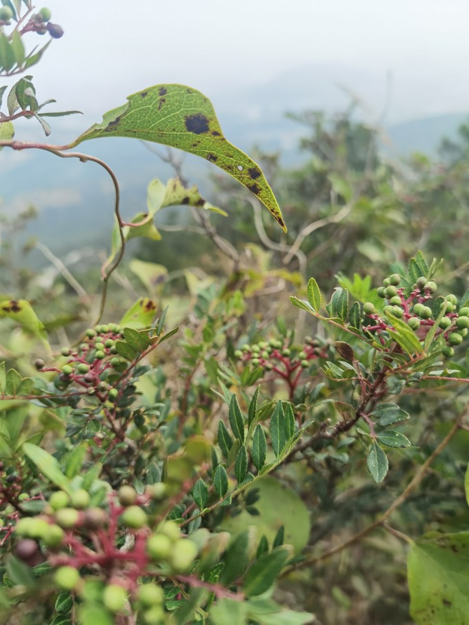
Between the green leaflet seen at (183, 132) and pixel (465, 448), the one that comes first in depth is the green leaflet seen at (183, 132).
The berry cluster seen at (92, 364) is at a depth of twenty-two centimetres.
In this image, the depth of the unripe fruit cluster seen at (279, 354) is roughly twenty-six centimetres.
